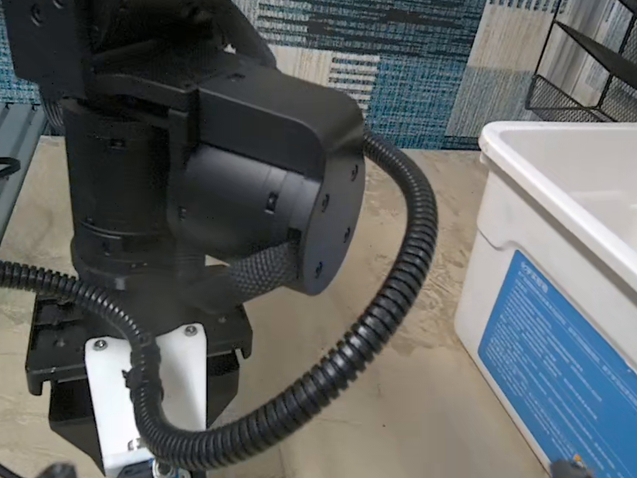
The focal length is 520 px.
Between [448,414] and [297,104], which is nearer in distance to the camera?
[297,104]

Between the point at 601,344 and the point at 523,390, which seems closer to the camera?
the point at 601,344

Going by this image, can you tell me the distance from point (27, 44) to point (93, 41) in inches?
1.14

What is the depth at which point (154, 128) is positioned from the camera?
18.5cm

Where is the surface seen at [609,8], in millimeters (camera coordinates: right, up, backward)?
(402, 300, -708)

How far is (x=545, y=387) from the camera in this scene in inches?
13.85

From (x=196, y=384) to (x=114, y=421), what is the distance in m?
0.04

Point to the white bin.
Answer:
(486, 260)

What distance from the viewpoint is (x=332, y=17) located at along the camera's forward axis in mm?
680

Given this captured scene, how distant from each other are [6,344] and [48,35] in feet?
0.92

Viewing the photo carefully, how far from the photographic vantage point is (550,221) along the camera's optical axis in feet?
1.06

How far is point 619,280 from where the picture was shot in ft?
0.93

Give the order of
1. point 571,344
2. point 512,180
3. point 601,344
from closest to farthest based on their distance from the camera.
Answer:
point 601,344, point 571,344, point 512,180

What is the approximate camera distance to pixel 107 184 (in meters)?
0.20

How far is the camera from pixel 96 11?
6.25 inches

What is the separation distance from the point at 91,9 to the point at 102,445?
0.481ft

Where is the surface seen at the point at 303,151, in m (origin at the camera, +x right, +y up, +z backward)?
(-0.005, 0.026, -0.160)

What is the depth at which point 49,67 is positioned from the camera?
17.4 cm
